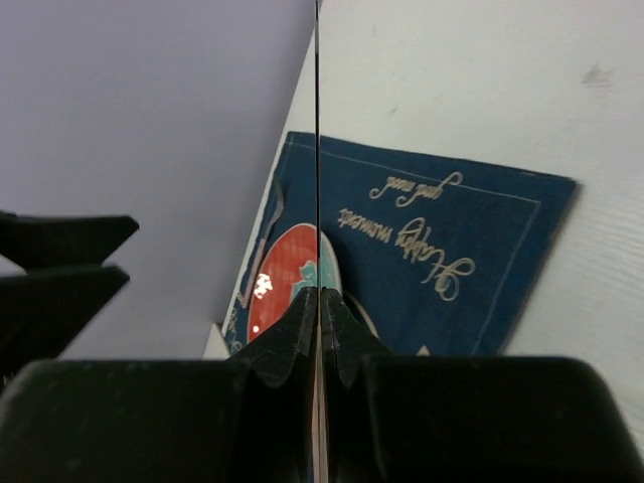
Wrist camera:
[request] Work out how far the surface at (183, 297) is from the surface at (290, 43).
a: 4.0 inches
b: 18.7 inches
c: 6.6 inches
d: 11.1 inches
[reply] b
[request] In three-dimensional space, how far apart are the surface at (92, 71) and the surface at (513, 238)?
a: 53.8 inches
b: 22.9 inches
c: 35.1 inches
d: 14.9 inches
[reply] b
[request] Can you measure the surface at (93, 230) to the surface at (629, 160)?
a: 7.8 inches
b: 22.4 inches
c: 13.2 inches
[reply] c
[request] How far into the scene is the surface at (93, 230), counting from the camera?
a: 11.0 inches
b: 23.6 inches
[reply] a
[request] Depth reading at the surface at (290, 43)?
a: 25.8 inches
b: 5.4 inches
c: 11.8 inches
[reply] a
[request] Is distance camera to the surface at (183, 297) smaller than 70 inches?
a: Yes
b: No
[reply] a
